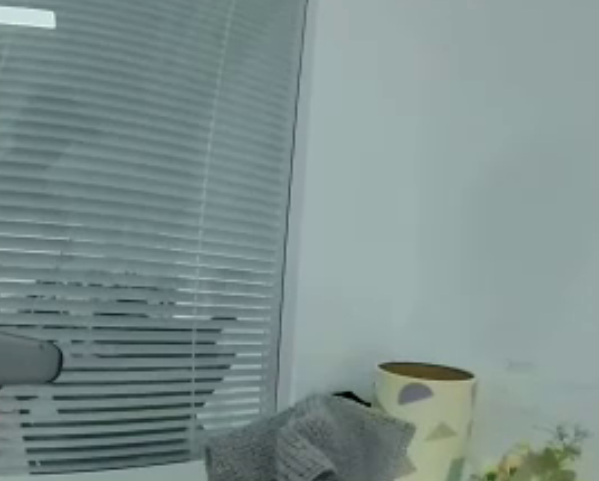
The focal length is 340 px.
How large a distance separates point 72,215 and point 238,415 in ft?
1.485

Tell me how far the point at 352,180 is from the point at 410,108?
9.57 inches

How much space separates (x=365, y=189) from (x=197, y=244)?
365mm

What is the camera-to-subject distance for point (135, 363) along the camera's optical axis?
1.650 ft

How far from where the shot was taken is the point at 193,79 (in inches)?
23.90

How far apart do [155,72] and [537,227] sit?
69.5 centimetres

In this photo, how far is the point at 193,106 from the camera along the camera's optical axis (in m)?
0.603

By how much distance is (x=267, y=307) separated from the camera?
2.055 feet

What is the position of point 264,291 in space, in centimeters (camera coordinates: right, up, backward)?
(-6.6, -9.5, -62.9)

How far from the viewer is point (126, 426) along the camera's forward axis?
18.66 inches

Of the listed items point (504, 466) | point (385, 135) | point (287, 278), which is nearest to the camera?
point (504, 466)

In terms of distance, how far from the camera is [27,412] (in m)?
0.402

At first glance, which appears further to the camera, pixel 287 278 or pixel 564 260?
pixel 287 278

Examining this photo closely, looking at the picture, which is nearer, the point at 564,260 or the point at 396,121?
the point at 564,260

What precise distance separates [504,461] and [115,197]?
0.709 meters

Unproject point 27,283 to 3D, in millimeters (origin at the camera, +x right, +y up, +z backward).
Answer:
(-416, -45, -438)

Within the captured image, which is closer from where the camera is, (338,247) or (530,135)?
(530,135)

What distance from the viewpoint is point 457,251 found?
24.78 inches

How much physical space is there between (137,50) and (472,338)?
2.625ft

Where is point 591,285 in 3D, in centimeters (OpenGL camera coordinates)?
(42.5, -4.3, -40.0)

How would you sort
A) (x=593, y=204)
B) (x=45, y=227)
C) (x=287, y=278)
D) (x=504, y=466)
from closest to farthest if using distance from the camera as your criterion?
(x=504, y=466) < (x=593, y=204) < (x=45, y=227) < (x=287, y=278)

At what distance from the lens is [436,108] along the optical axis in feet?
2.356

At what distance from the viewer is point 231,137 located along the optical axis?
63.2 cm
